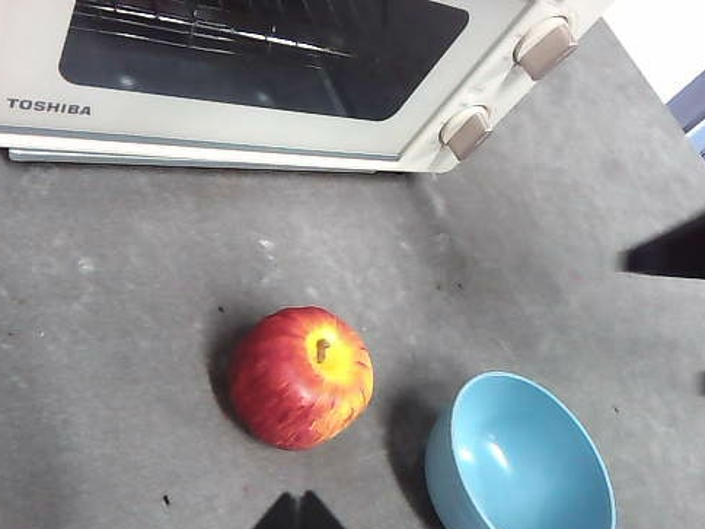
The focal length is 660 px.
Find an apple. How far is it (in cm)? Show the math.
Location: (300, 376)
Opposite edges: (242, 422), (356, 331)
Size in the image = sqrt((356 - 242)**2 + (422 - 331)**2) = 146 px
Real size ~ 7.7 cm
Depth = focal length * real size / size in the image = 660 * 7.7 / 146 = 34.8 cm
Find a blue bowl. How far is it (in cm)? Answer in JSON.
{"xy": [520, 474], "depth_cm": 43.1}
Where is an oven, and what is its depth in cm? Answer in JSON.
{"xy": [232, 57], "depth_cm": 35.2}
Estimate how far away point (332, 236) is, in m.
0.478
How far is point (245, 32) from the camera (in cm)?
34.1
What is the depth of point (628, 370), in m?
0.585
